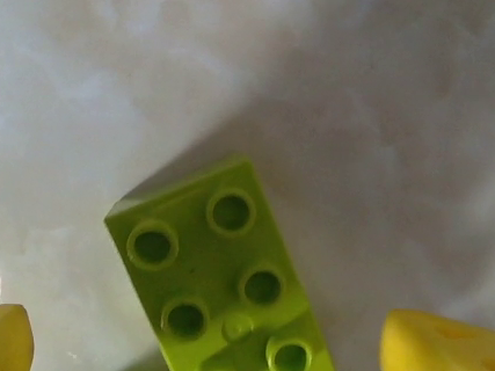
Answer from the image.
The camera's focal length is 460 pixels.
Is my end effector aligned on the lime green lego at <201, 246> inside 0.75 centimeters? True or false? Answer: false
